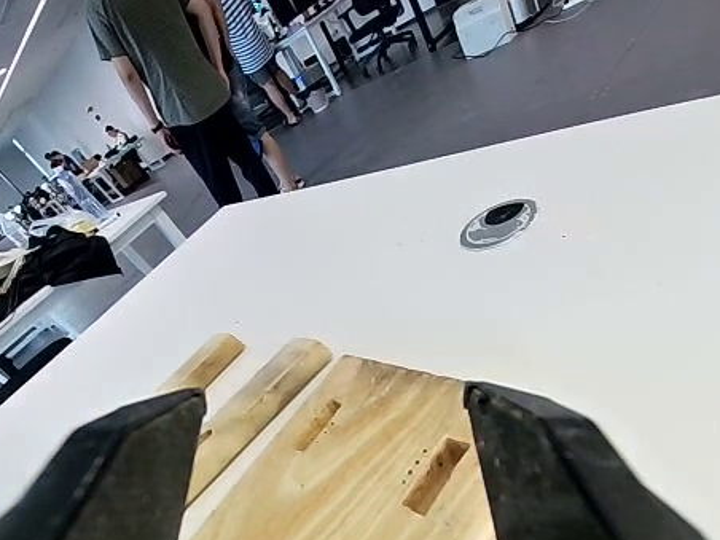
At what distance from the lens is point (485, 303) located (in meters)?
0.316

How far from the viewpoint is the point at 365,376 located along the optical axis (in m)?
0.281

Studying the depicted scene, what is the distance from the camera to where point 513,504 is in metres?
0.075

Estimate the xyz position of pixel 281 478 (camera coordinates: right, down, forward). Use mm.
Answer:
(-43, 112, 245)

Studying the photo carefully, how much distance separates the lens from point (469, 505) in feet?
0.589

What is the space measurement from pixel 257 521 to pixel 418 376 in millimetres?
112

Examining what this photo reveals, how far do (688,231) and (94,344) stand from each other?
0.809 m

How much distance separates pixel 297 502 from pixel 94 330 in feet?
2.545

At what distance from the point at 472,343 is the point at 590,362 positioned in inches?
2.77

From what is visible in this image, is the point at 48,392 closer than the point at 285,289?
No

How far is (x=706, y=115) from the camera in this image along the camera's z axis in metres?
0.338

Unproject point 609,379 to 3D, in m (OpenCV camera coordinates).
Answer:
(0.118, 0.052, 0.226)

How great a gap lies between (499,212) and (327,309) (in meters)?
0.161

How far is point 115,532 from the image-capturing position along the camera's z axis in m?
0.060

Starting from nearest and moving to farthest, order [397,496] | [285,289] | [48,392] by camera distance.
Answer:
[397,496]
[285,289]
[48,392]

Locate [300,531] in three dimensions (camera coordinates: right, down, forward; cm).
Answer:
(-2.8, 12.1, 20.8)

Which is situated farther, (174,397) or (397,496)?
(397,496)

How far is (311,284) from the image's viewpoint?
1.559 feet

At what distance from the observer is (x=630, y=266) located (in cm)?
27.6

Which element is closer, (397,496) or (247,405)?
(397,496)

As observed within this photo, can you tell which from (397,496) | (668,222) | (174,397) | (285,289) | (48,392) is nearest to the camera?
(174,397)

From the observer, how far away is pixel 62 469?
62 mm

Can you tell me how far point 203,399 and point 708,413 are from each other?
200 mm
